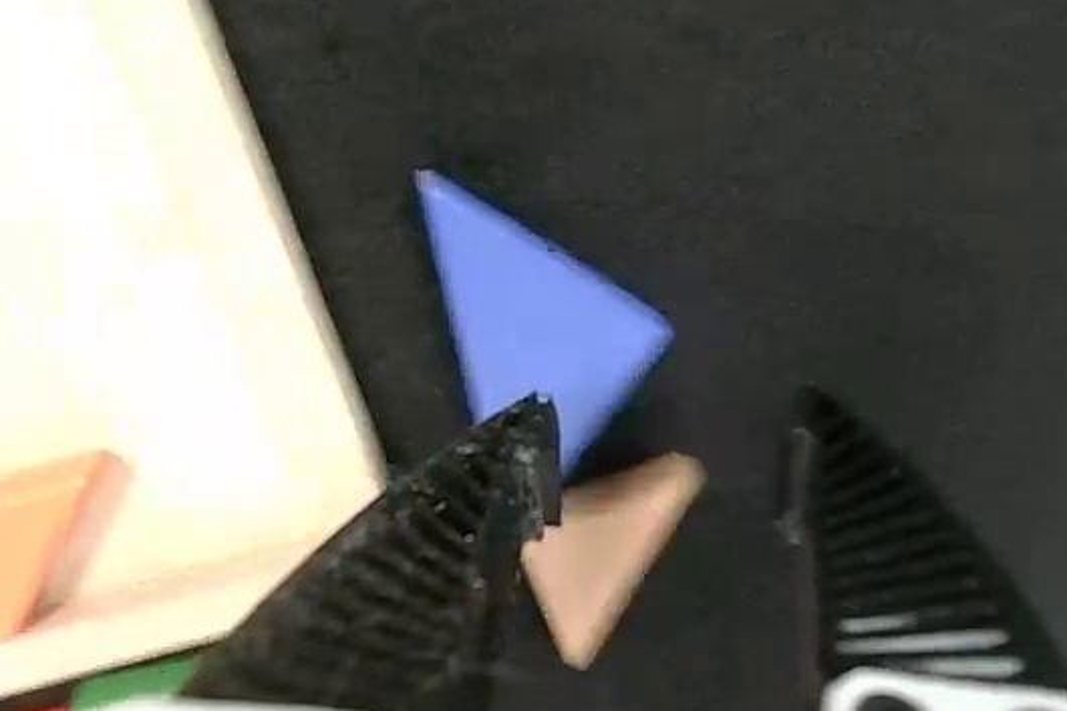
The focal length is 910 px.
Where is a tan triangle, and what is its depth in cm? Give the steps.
Pixel: (604, 542)
Opposite edges: (546, 624), (648, 460)
Apparent size = √((648 − 546)² + (624 − 460)²) = 193 px
Actual size ≈ 3.8 cm
Distance from the camera = focal length × actual size / apparent size = 910 × 3.8 / 193 = 17.9 cm
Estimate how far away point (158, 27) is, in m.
0.128
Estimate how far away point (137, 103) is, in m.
0.135
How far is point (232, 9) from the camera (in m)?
0.135
